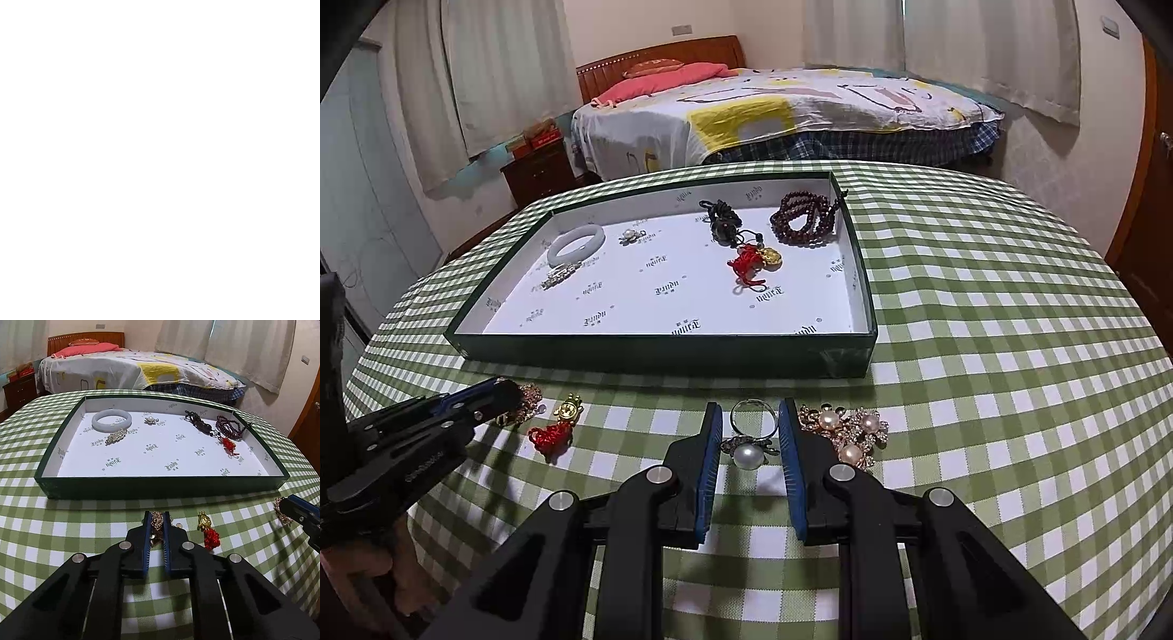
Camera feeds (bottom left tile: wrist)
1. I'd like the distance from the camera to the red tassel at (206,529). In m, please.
0.137 m, roughly.
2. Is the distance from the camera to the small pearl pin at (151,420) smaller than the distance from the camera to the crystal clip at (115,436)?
No
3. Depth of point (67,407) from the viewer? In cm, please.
Point (67,407) sits about 29.4 cm away.
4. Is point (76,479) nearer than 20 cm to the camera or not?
Yes
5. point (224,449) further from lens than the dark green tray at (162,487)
Yes
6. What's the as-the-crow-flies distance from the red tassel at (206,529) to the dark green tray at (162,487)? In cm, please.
Around 5.9 cm, point to point.
